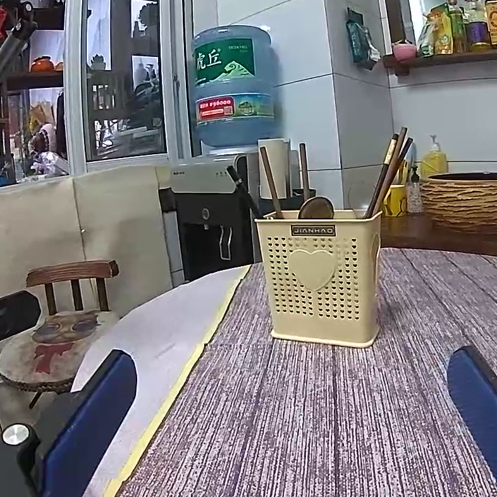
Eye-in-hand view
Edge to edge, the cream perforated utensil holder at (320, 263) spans 13 centimeters.
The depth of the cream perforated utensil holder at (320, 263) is 44 centimeters.
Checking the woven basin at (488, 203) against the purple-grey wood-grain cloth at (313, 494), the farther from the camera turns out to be the woven basin.
